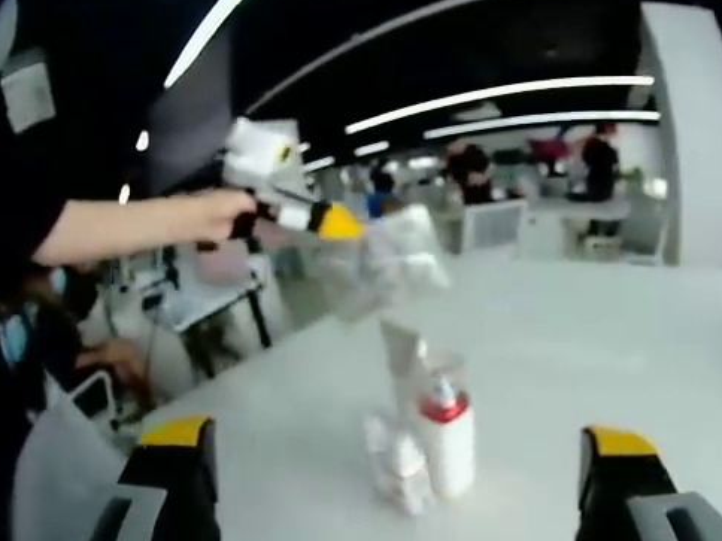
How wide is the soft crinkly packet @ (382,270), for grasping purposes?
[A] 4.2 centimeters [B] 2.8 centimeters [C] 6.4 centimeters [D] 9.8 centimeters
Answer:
[D] 9.8 centimeters
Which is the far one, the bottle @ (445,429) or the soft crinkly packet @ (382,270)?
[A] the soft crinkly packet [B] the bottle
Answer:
[A] the soft crinkly packet
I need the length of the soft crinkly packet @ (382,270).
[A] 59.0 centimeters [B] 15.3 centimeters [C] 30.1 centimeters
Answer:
[B] 15.3 centimeters
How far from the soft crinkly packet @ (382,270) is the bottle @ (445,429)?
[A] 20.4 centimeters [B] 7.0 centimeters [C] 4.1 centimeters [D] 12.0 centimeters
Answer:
[A] 20.4 centimeters
